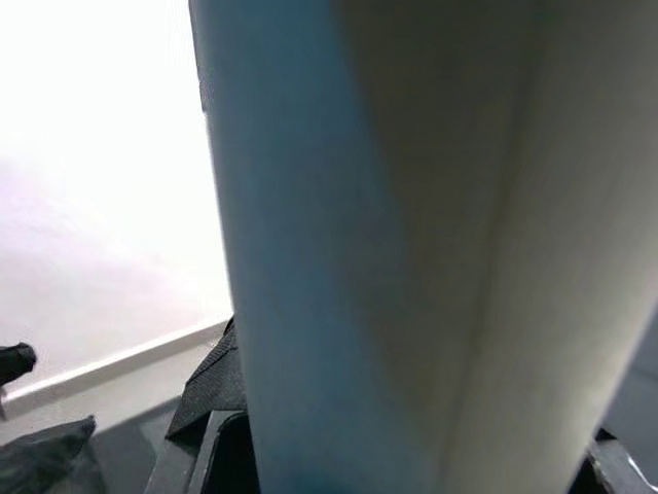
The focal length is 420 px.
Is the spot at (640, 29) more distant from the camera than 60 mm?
No

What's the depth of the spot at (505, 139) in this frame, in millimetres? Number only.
44

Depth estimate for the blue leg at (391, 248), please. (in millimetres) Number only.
47

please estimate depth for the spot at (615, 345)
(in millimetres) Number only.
56

